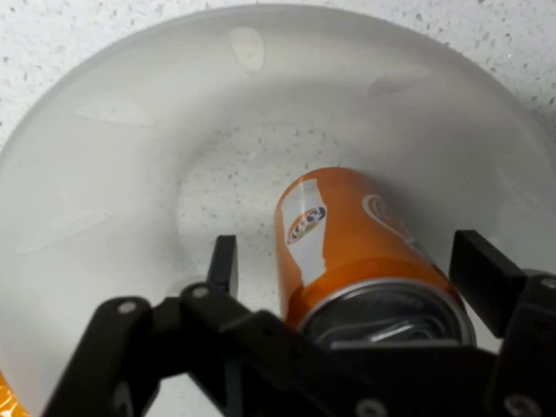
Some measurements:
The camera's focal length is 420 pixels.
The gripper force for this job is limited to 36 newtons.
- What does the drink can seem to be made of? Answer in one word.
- Metal
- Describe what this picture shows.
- An orange drink can lies on its side in a wide translucent bowl on a speckled white surface, with a black gripper in front of it.
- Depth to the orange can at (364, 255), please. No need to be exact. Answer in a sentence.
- That's 13 cm.
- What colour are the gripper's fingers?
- Black
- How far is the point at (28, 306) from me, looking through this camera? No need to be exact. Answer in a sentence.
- That's 16 cm.
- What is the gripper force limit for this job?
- The gripper force limit is 36 newtons.
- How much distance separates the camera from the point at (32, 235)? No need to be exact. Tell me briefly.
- Estimated at 14 cm.
